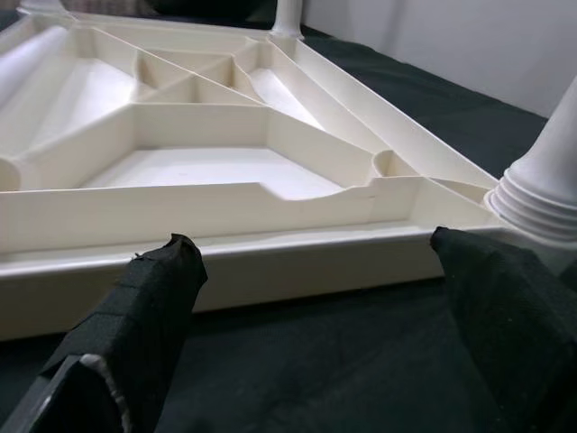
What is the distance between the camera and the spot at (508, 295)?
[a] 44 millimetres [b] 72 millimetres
b
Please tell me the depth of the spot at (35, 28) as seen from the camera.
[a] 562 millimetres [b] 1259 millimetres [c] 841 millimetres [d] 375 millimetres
d
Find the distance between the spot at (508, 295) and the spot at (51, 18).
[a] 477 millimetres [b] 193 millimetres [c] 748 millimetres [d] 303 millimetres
a
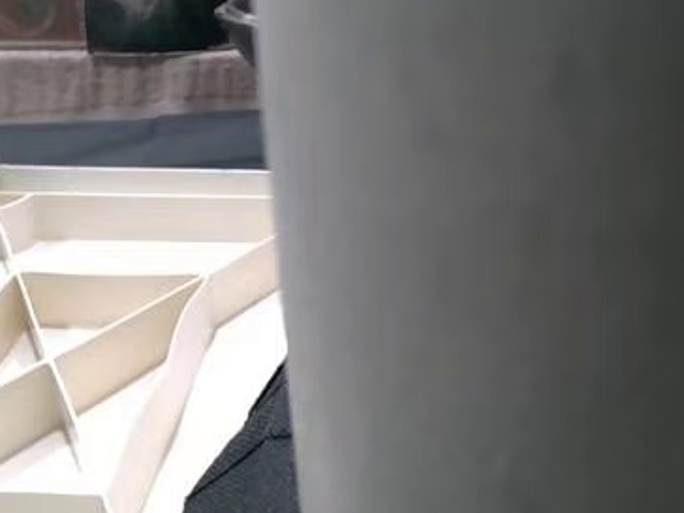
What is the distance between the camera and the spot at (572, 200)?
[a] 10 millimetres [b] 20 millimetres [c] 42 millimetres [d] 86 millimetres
c
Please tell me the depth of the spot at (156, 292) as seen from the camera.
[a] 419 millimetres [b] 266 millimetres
a
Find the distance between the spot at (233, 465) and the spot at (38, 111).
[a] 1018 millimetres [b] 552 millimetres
a
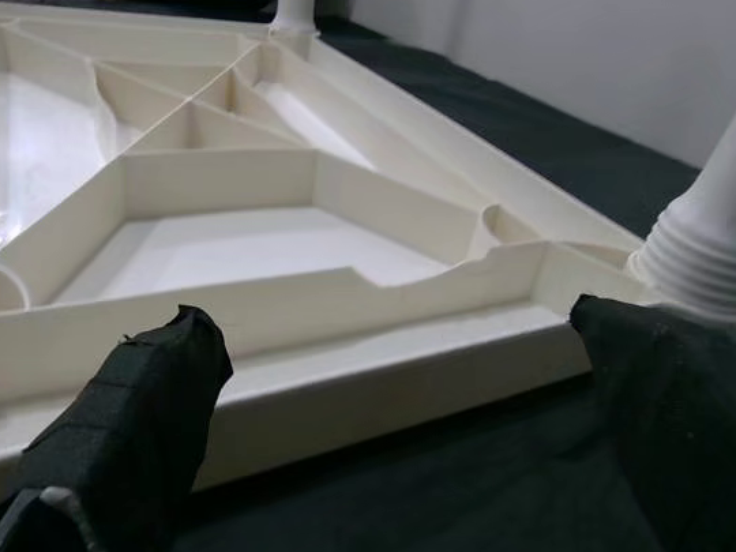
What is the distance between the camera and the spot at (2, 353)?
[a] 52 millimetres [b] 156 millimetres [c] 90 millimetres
b
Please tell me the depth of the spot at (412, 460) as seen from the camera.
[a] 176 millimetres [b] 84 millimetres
a
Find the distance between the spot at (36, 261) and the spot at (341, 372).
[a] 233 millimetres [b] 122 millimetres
b
